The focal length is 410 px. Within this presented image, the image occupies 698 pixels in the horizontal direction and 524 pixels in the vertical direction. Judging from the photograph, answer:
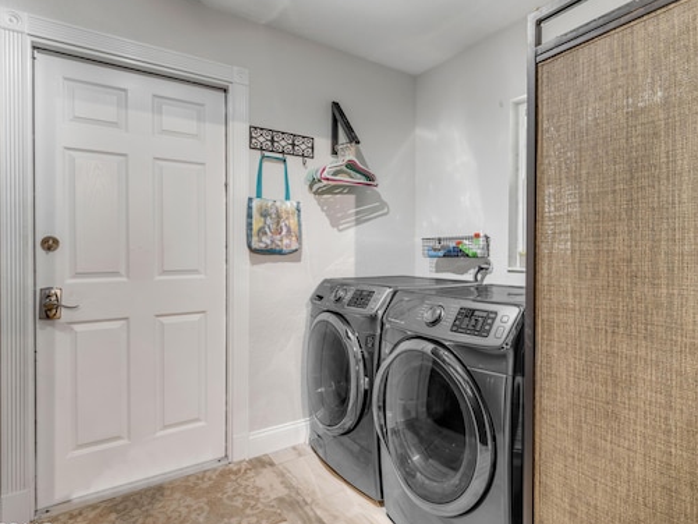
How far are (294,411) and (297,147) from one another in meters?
1.56

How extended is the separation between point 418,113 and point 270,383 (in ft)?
6.67

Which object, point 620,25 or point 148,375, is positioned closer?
point 620,25

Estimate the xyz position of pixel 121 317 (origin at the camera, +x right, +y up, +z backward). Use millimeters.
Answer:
(-1073, -262, -2090)

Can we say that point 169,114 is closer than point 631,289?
No

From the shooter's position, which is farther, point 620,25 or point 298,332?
point 298,332

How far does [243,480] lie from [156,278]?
43.3 inches

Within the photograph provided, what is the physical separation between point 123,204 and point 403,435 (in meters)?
1.67

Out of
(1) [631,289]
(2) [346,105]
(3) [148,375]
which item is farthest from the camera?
(2) [346,105]

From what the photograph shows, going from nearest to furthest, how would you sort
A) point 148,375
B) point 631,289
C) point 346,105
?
point 631,289, point 148,375, point 346,105

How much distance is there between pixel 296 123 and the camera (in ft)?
8.08

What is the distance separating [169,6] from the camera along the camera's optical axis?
2.12m

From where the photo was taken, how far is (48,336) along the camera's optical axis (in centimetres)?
195

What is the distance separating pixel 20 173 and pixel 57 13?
2.34 feet

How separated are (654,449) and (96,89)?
2483 millimetres

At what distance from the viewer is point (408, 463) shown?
5.27ft

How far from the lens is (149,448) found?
7.08 ft

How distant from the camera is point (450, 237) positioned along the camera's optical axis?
2.54 m

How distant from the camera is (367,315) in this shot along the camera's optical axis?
188 cm

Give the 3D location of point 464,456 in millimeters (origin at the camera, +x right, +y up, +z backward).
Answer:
(394, -656, -1368)

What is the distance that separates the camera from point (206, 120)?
2.27 meters

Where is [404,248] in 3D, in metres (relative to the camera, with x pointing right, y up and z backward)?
(0.40, 0.09, -2.88)

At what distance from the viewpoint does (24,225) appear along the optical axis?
1865 millimetres
